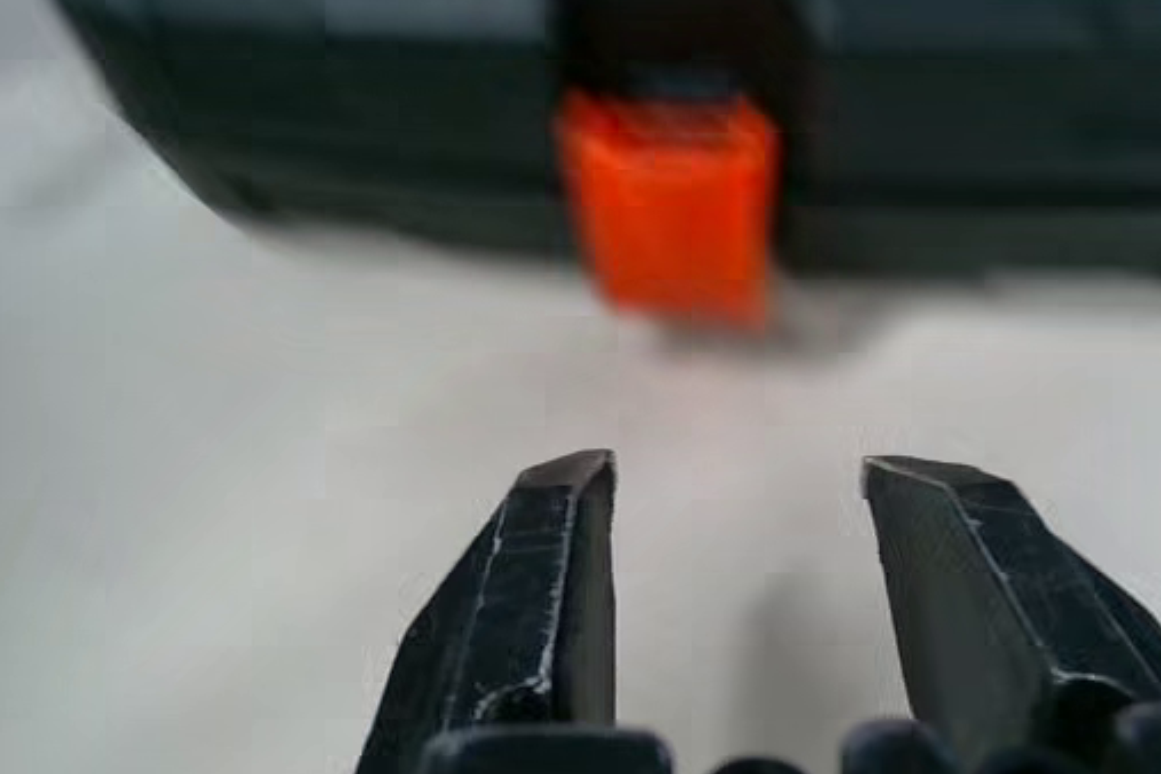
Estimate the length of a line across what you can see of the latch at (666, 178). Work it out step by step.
Real span ≈ 3.5 cm
Opposite edges: (661, 318), (670, 98)
Apparent span = sqrt((670 - 661)^2 + (318 - 98)^2) = 220 px
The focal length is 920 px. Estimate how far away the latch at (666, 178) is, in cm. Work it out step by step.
Distance = focal length * real span / apparent span = 920 * 3.5 / 220 = 14.6 cm
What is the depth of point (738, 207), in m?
0.140
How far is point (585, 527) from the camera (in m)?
0.080
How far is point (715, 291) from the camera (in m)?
0.150
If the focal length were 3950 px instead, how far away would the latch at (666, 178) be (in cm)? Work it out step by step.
Distance = focal length * real span / apparent span = 3950 * 3.5 / 220 = 62.8 cm
